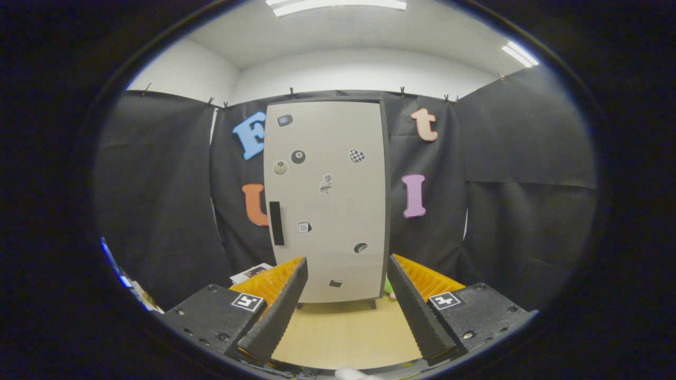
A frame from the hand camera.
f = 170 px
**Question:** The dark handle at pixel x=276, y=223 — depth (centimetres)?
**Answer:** The camera is 50.5 cm from the dark handle at pixel x=276, y=223.

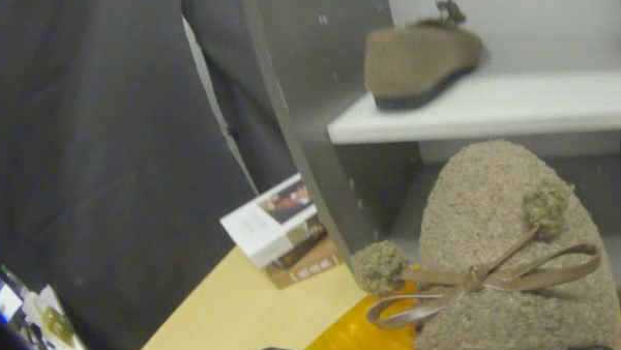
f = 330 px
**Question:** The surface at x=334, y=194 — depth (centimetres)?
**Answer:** The camera is 32.7 cm from the surface at x=334, y=194.

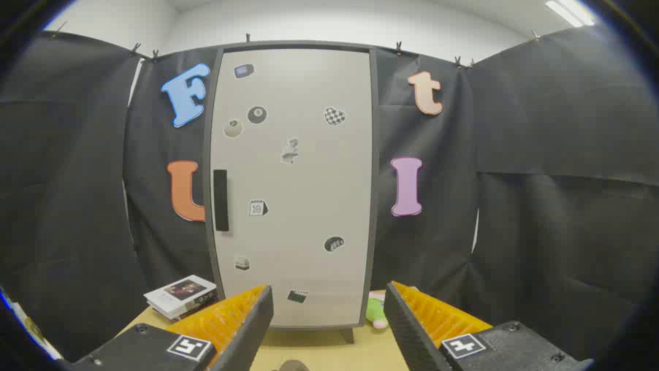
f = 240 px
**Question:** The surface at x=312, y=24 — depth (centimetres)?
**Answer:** The camera is 101.2 cm from the surface at x=312, y=24.

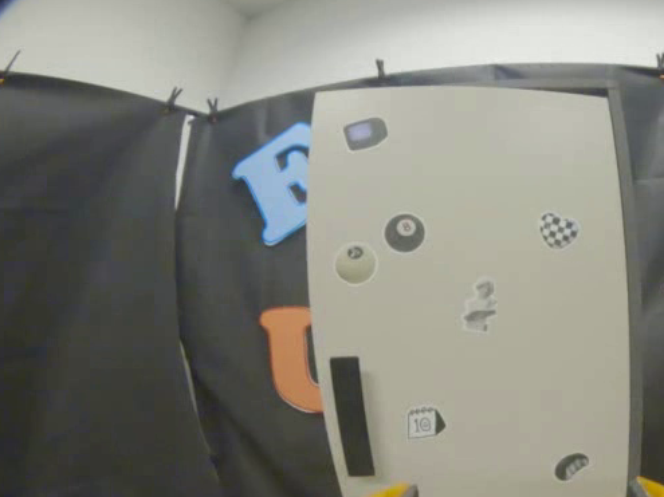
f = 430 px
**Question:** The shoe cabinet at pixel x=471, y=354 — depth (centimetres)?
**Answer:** The camera is 42.2 cm from the shoe cabinet at pixel x=471, y=354.

